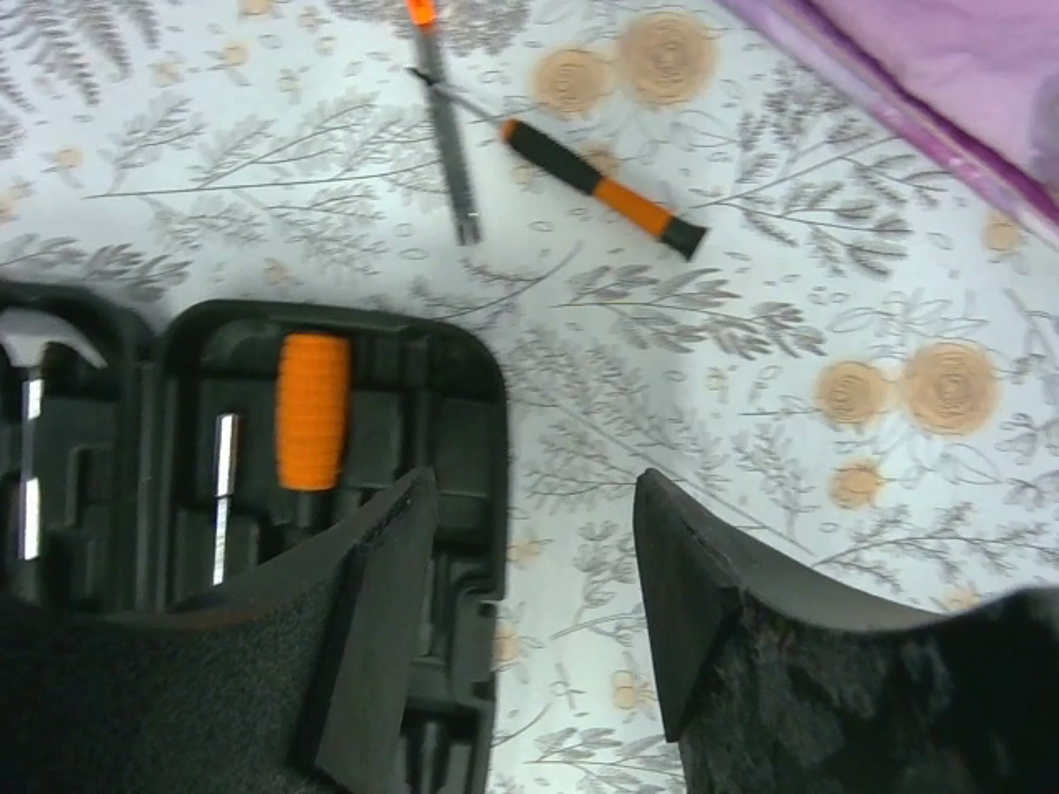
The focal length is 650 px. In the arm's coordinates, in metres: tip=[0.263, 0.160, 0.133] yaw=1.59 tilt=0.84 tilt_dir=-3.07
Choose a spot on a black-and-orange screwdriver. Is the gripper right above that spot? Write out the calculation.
Black-and-orange screwdriver: at (538, 148)
Where the gripper would land: (555, 437)
Gap right in the picture ≈ -0.006 m
Gap up in the picture ≈ 0.119 m
Picture right, in the arm's axes = (cos(yaw), sin(yaw)) = (cos(1.59), sin(1.59)) = (-0.019, 1.000)
Picture up, in the arm's axes = (-sin(yaw), cos(yaw)) = (-1.000, -0.019)
Move = gap right * picture right + gap up * picture up = -0.006 * (-0.019, 1.000) + 0.119 * (-1.000, -0.019) = (-0.119, -0.008) m
Goal = tip + move = (0.263, 0.160) + (-0.119, -0.008) = (0.144, 0.152) m
Length of the move = sqrt((-0.119)^2 + (-0.008)^2) = 0.119 m
Lined up (within 0.02 m)? 0.119 >= 0.02, so no
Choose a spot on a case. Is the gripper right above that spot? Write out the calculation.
Case: at (123, 439)
Where the gripper would land: (555, 437)
Gap right in the picture ≈ -0.171 m
Gap up in the picture ≈ 0.002 m
Picture right, in the arm's axes = (cos(yaw), sin(yaw)) = (cos(1.59), sin(1.59)) = (-0.019, 1.000)
Picture up, in the arm's axes = (-sin(yaw), cos(yaw)) = (-1.000, -0.019)
Move = gap right * picture right + gap up * picture up = -0.171 * (-0.019, 1.000) + 0.002 * (-1.000, -0.019) = (0.001, -0.171) m
Goal = tip + move = (0.263, 0.160) + (0.001, -0.171) = (0.264, -0.011) m
Length of the move = sqrt(0.001^2 + (-0.171)^2) = 0.171 m
Lined up (within 0.02 m)? 0.171 >= 0.02, so no
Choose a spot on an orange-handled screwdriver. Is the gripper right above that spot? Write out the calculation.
Orange-handled screwdriver: at (315, 359)
Where the gripper would land: (555, 437)
Gap right in the picture ≈ -0.092 m
Gap up in the picture ≈ 0.033 m
Picture right, in the arm's axes = (cos(yaw), sin(yaw)) = (cos(1.59), sin(1.59)) = (-0.019, 1.000)
Picture up, in the arm's axes = (-sin(yaw), cos(yaw)) = (-1.000, -0.019)
Move = gap right * picture right + gap up * picture up = -0.092 * (-0.019, 1.000) + 0.033 * (-1.000, -0.019) = (-0.031, -0.093) m
Goal = tip + move = (0.263, 0.160) + (-0.031, -0.093) = (0.232, 0.067) m
Length of the move = sqrt((-0.031)^2 + (-0.093)^2) = 0.098 m
Lined up (within 0.02 m)? 0.098 >= 0.02, so no
